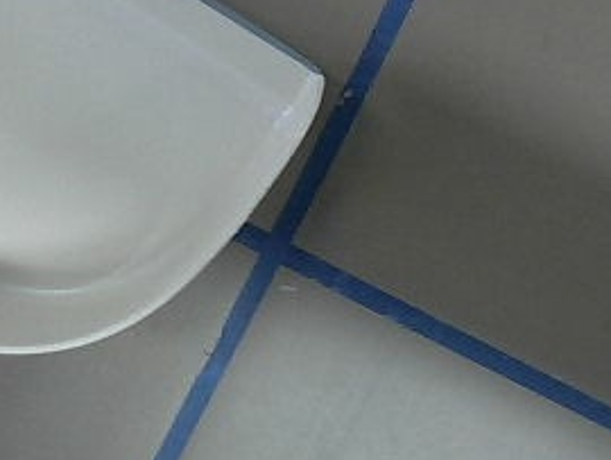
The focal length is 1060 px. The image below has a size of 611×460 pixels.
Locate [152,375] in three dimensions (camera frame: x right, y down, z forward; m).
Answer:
(-0.067, 0.063, 0.460)

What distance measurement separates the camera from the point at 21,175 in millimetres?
442

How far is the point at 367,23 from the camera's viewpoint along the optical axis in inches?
17.53

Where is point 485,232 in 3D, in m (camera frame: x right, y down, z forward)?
(0.078, 0.001, 0.458)

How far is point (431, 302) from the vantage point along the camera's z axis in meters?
0.461

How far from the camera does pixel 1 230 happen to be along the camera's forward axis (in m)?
0.445

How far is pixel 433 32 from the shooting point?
44.7cm

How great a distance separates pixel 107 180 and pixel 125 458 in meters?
0.123

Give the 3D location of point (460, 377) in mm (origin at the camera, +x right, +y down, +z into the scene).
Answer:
(69, 65, 465)

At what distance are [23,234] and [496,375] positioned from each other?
213 mm

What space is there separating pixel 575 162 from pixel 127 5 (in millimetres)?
197

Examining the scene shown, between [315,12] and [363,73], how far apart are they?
0.031 metres

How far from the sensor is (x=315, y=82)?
0.441m

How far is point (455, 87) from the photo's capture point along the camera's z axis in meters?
0.450

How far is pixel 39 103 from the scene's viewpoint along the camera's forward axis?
1.440 feet

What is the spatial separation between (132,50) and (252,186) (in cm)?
7.3

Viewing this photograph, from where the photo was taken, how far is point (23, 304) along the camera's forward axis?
1.470ft

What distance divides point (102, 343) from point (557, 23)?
235 mm
